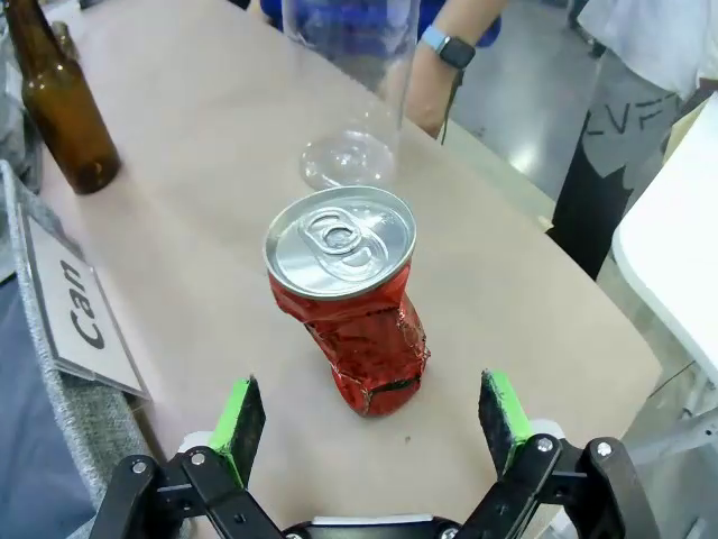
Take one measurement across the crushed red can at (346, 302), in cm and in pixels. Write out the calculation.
Physical size ≈ 4.1 cm
Edges: (283, 309), (406, 296)
Size in the image = √((406 − 283)² + (309 − 296)²) = 124 px
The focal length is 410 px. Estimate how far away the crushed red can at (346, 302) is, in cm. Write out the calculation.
Distance from the camera = focal length × physical size / size in the image = 410 × 4.1 / 124 = 13.6 cm
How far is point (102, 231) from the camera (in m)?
0.277
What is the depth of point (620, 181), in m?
0.941
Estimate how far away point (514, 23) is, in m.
2.497
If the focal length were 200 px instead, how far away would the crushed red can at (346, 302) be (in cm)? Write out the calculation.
Distance from the camera = focal length × physical size / size in the image = 200 × 4.1 / 124 = 6.6 cm
